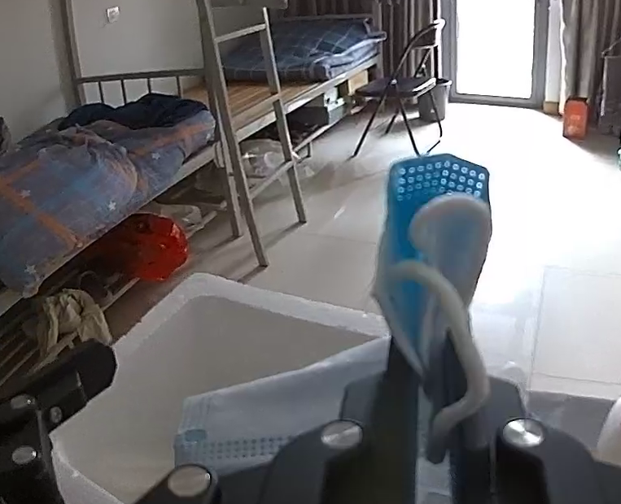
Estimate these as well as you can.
<question>With the spot at pixel <38, 36> as zero, what's the depth of the spot at pixel <436, 6>?</question>
<answer>Around 1.1 metres.</answer>
<question>How much deeper does the spot at pixel <46, 19> sit in the image than the spot at pixel <499, 316>?</question>
<answer>Around 0.4 metres.</answer>
<question>I want to know how far the spot at pixel <499, 316> is from the spot at pixel <38, 36>.</question>
<answer>Around 2.4 metres.</answer>
